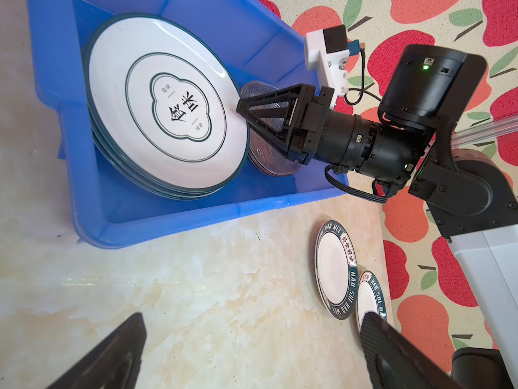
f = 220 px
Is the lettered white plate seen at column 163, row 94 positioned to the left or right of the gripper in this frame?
My answer: left.
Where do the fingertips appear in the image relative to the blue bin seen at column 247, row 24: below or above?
In the image, the fingertips are below the blue bin seen at column 247, row 24.
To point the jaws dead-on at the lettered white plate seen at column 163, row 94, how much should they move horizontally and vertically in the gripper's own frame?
In the end effector's frame, pointing the fingers straight at the lettered white plate seen at column 163, row 94 calls for a shift of 3.7 inches left and 2.8 inches up.
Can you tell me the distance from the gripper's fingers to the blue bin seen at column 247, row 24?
The fingertips are 12.9 inches from the blue bin seen at column 247, row 24.
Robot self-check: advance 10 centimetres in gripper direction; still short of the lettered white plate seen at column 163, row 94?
Yes.
